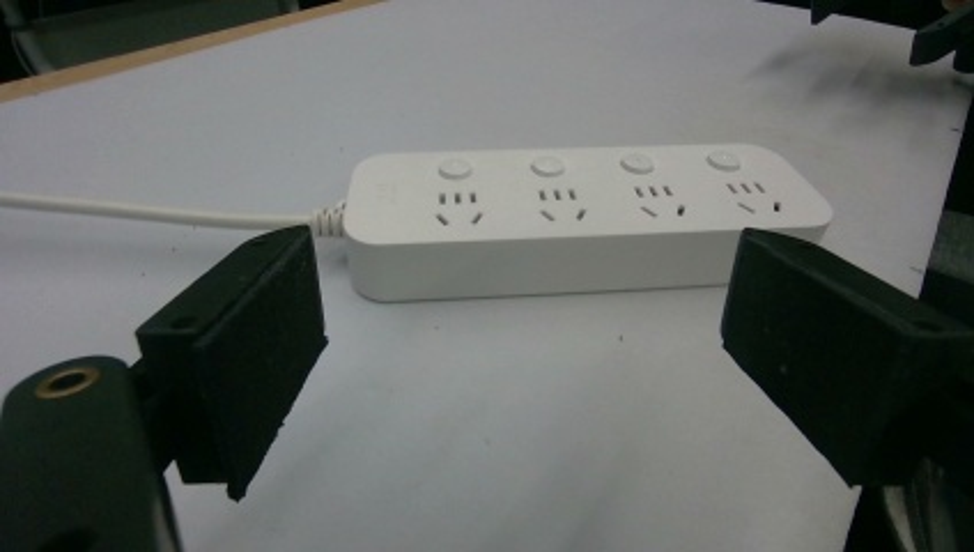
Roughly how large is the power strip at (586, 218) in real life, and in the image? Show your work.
True size: about 19.9 cm
Edges: (345, 230), (829, 207)
Size in pixels = sqrt((829 - 345)^2 + (230 - 207)^2) = 485 px
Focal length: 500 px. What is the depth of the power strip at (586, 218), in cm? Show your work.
Depth = focal length * true size / size in pixels = 500 * 19.9 / 485 = 20.5 cm
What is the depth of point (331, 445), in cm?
16.1
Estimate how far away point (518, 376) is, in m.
0.18
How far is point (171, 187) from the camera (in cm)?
27.1
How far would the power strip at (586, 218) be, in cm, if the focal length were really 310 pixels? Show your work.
Depth = focal length * true size / size in pixels = 310 * 19.9 / 485 = 12.7 cm
